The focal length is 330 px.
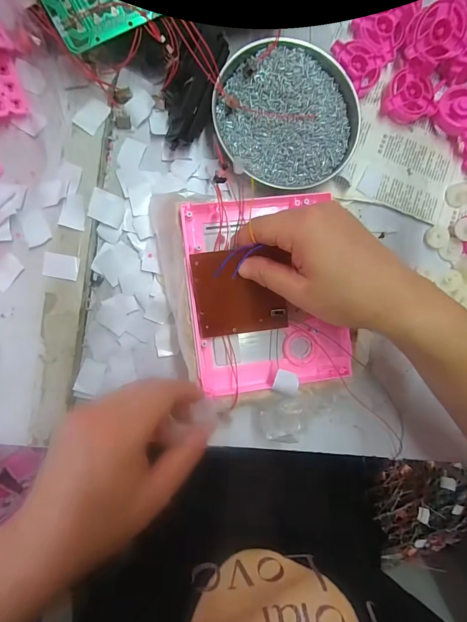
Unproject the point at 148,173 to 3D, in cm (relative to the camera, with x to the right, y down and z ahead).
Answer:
(-7.9, -12.7, 30.6)

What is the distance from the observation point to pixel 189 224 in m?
0.28

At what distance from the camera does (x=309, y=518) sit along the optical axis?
38.8 centimetres

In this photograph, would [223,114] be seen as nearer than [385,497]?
Yes

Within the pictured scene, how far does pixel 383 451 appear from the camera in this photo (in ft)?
1.11

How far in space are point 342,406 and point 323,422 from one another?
0.083 ft

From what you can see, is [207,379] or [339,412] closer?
[207,379]

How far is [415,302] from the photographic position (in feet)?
0.65

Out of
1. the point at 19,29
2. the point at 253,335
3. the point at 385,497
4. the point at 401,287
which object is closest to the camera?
the point at 401,287

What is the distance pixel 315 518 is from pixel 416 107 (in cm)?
46.0

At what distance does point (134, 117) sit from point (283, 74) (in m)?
0.14

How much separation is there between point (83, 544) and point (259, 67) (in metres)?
0.38

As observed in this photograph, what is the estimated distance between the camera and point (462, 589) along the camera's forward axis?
66.6 centimetres

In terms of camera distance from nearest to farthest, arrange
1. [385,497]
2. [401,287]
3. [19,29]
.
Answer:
[401,287]
[19,29]
[385,497]

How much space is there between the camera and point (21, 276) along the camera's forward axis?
0.28m

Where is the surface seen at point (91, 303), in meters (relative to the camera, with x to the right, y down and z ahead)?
(-0.131, -0.007, 0.305)

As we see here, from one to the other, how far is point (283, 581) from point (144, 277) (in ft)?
0.84

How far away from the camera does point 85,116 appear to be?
0.953ft

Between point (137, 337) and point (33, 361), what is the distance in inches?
3.45

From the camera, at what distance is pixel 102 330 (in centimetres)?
30.5

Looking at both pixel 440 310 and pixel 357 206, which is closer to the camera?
pixel 440 310

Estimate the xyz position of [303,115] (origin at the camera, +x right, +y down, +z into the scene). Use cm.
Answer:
(6.5, -18.2, 30.7)

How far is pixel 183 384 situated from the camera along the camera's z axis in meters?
0.23
